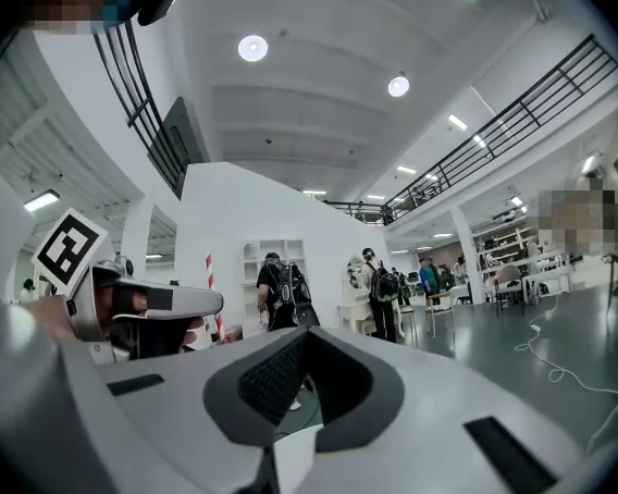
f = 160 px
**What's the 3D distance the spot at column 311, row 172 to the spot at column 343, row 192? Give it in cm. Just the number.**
211

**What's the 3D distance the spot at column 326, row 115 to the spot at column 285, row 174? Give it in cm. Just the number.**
314

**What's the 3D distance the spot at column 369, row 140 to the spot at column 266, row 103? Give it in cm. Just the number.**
391

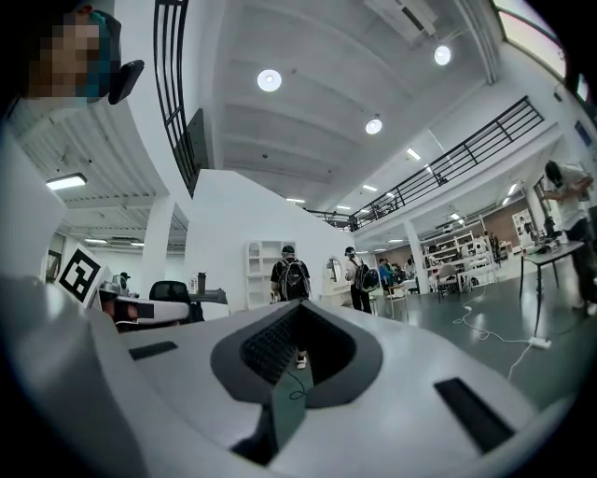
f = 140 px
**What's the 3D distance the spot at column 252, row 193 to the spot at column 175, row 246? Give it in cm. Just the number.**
350

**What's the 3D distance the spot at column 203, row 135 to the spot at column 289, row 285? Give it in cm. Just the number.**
576

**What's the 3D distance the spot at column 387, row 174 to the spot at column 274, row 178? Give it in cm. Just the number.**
581

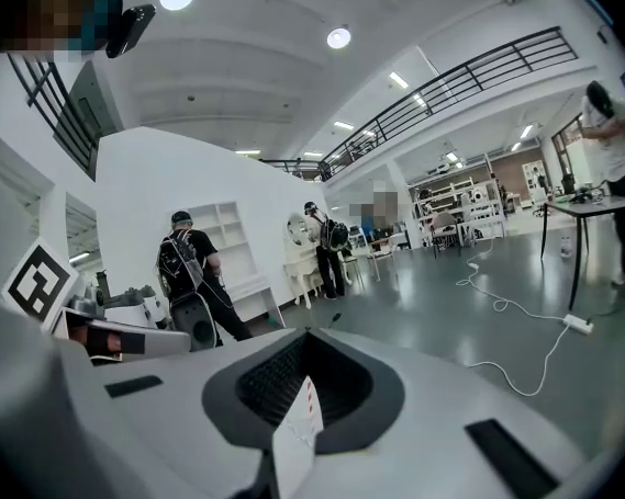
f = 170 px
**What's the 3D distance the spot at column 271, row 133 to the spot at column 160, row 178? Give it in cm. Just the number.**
609

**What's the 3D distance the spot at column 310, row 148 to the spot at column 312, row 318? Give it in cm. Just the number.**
812

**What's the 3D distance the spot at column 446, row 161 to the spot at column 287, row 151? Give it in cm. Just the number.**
643

